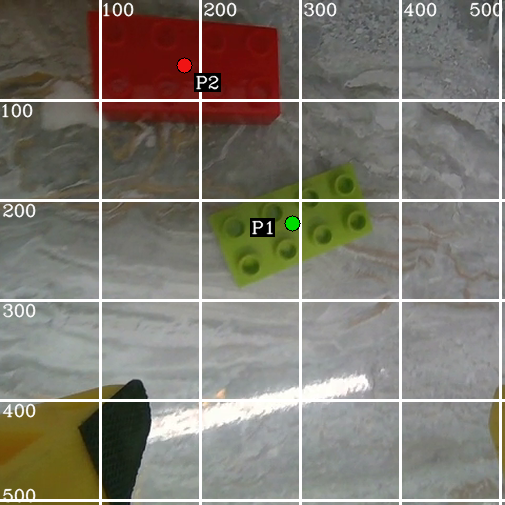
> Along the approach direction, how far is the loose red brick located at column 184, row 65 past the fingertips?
about 86 millimetres
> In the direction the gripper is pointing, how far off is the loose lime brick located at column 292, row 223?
about 88 millimetres
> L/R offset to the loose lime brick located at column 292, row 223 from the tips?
left 10 millimetres
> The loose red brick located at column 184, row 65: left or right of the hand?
left
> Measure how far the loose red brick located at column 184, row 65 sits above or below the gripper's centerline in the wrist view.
up 69 millimetres
